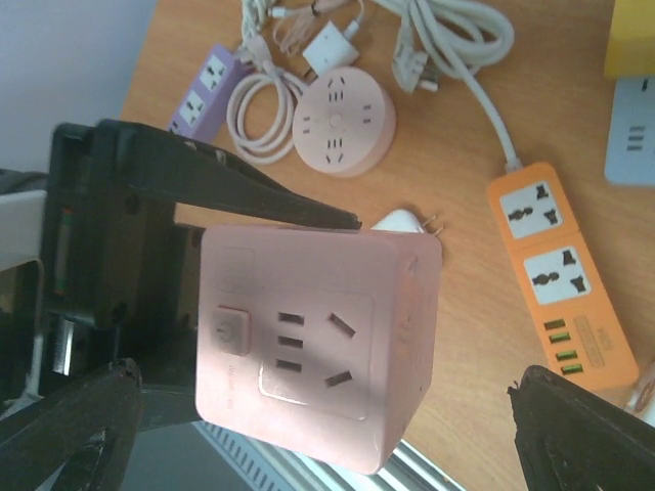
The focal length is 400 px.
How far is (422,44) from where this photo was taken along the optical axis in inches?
13.85

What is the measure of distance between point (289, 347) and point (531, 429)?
0.06 meters

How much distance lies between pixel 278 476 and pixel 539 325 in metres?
0.32

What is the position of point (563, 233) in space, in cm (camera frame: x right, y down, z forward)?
(16.6, -0.6, 27.7)

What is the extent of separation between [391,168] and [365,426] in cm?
30.9

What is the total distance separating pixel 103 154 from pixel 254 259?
0.07 metres

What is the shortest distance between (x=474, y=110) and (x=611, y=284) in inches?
6.77

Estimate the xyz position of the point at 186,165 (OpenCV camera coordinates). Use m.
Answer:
(-0.045, -0.025, 0.130)

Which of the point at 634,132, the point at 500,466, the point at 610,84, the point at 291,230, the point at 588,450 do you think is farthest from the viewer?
the point at 500,466

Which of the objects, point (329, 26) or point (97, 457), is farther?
point (329, 26)

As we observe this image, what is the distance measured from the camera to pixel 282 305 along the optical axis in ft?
0.35

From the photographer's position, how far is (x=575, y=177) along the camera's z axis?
0.30 meters

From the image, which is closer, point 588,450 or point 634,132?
point 588,450

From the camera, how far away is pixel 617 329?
0.848 feet

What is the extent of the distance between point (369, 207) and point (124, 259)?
0.900 feet

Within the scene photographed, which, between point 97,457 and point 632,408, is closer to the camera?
point 97,457

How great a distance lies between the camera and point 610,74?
262 mm

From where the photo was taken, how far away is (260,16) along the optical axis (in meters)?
0.45

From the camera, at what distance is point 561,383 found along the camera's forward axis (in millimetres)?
76

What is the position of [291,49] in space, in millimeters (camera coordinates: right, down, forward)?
(-36, -210, 436)

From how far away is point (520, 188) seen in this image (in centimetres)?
29.2

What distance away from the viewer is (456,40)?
1.097 ft

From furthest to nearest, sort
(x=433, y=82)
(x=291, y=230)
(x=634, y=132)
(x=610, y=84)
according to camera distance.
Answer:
(x=433, y=82)
(x=610, y=84)
(x=634, y=132)
(x=291, y=230)
